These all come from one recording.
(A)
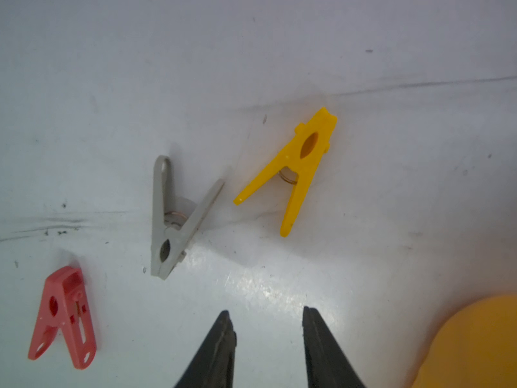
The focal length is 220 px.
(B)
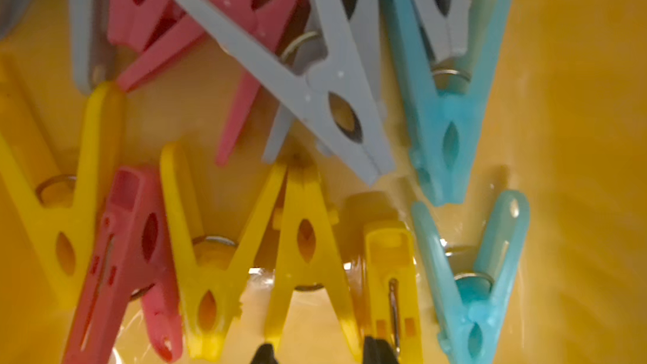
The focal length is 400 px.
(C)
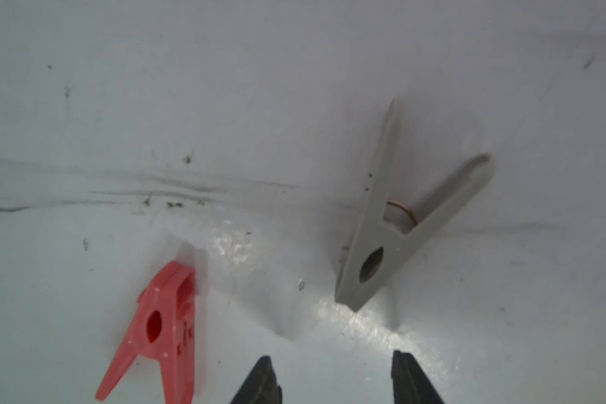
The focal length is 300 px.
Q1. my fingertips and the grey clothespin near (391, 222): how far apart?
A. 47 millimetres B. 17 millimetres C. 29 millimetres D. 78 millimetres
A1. A.

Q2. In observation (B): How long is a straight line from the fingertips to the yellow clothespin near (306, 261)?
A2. 20 millimetres

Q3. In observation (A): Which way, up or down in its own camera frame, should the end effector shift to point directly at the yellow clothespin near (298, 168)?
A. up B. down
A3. A.

